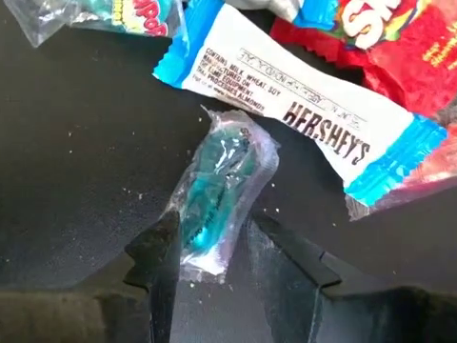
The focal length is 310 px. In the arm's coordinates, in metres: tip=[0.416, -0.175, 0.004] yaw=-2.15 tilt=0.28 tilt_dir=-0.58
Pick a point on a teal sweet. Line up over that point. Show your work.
Teal sweet: at (216, 191)
Spot straight below the gripper: (217, 225)
Error right in the picture ~ -0.001 m
Error up in the picture ~ 0.012 m
Picture right, in the arm's axes = (cos(yaw), sin(yaw)) = (cos(-2.15), sin(-2.15)) = (-0.547, -0.837)
Picture up, in the arm's axes = (-sin(yaw), cos(yaw)) = (0.837, -0.547)
Move = error right * picture right + error up * picture up = -0.001 * (-0.547, -0.837) + 0.012 * (0.837, -0.547) = (0.011, -0.006) m
Goal = tip + move = (0.416, -0.175) + (0.011, -0.006) = (0.427, -0.181) m
Distance to move = sqrt(0.011**2 + (-0.006)**2) = 0.013 m
Lined up before the move (within 0.02 m)? 0.013 < 0.02, so yes
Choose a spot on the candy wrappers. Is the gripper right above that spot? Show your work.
Candy wrappers: at (302, 109)
Spot straight below the gripper: (217, 225)
Error right in the picture ~ 0.025 m
Error up in the picture ~ 0.040 m
Picture right, in the arm's axes = (cos(yaw), sin(yaw)) = (cos(-2.15), sin(-2.15)) = (-0.547, -0.837)
Picture up, in the arm's axes = (-sin(yaw), cos(yaw)) = (0.837, -0.547)
Move = error right * picture right + error up * picture up = 0.025 * (-0.547, -0.837) + 0.040 * (0.837, -0.547) = (0.020, -0.043) m
Goal = tip + move = (0.416, -0.175) + (0.020, -0.043) = (0.436, -0.218) m
Distance to move = sqrt(0.020**2 + (-0.043)**2) = 0.047 m
Lined up (within 0.02 m)? 0.047 >= 0.02, so no
